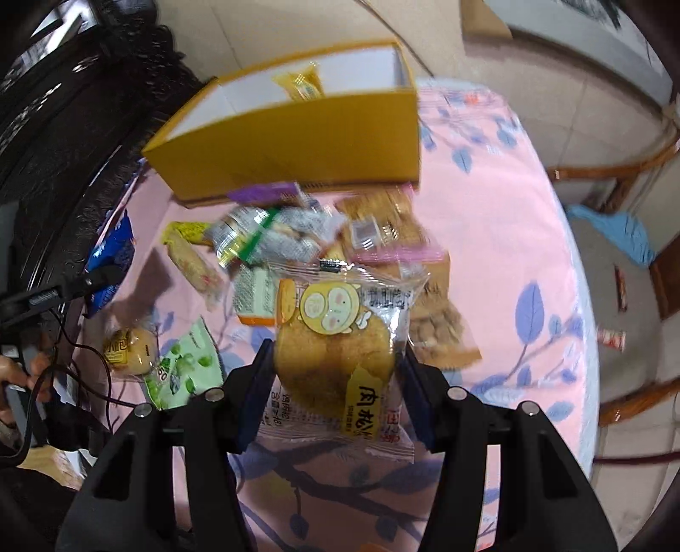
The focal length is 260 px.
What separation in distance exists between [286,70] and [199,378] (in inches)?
17.50

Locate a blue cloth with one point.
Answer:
[616,229]

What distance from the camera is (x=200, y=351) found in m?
0.217

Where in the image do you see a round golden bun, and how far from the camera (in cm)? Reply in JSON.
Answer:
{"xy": [340, 361], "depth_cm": 9.6}

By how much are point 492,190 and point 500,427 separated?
26.2 centimetres

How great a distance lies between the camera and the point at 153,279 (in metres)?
0.289

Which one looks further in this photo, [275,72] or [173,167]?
[275,72]

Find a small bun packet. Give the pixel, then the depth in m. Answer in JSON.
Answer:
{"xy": [127, 348], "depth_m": 0.202}

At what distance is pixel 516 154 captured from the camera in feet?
0.855

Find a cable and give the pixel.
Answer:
(109,381)

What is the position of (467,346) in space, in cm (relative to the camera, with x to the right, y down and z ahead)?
(9.4, 5.0, 16.8)

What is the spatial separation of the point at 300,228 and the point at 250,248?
0.048 metres

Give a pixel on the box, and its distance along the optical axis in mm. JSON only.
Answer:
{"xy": [306, 140], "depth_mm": 218}

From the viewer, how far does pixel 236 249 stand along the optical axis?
0.228 m

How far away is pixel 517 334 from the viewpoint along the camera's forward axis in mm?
175

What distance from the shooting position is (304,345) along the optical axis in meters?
0.102

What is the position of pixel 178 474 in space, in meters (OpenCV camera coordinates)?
(-0.159, 0.195, 0.167)

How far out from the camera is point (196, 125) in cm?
31.9

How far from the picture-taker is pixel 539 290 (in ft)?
0.606

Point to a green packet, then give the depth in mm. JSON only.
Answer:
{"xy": [187, 369], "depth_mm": 193}

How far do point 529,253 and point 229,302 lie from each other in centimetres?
30.1

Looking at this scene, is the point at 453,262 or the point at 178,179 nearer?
the point at 453,262

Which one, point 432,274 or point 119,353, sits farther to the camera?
point 119,353
